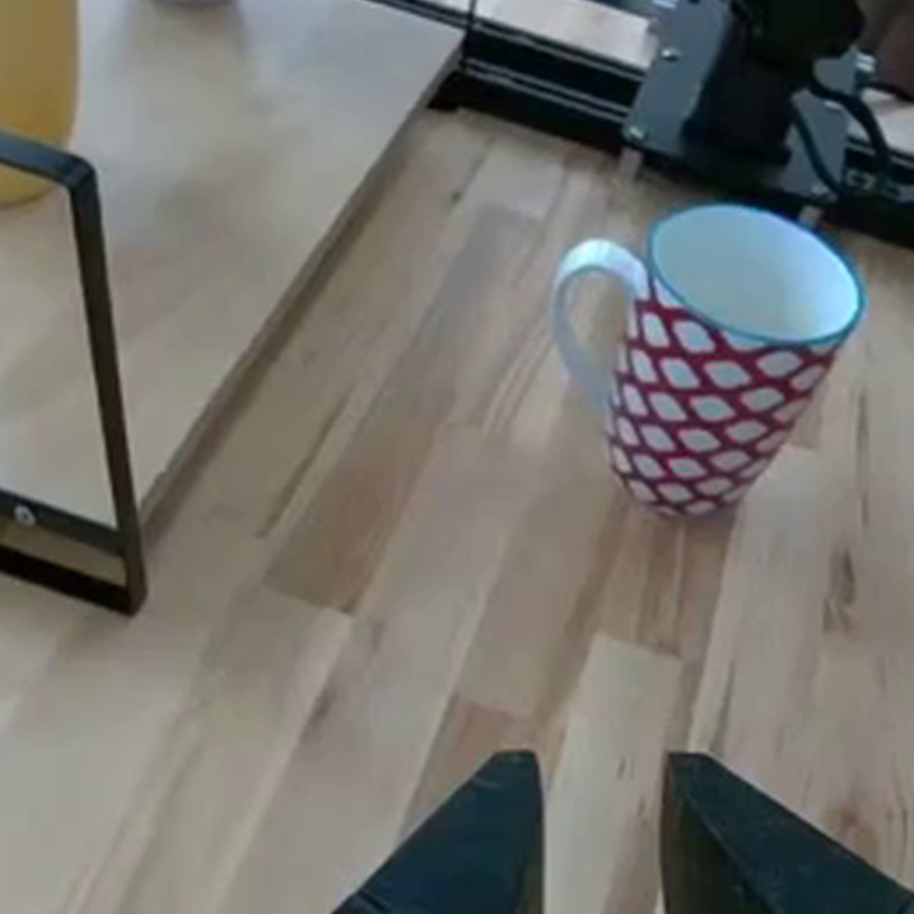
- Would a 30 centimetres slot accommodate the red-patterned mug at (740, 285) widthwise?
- yep
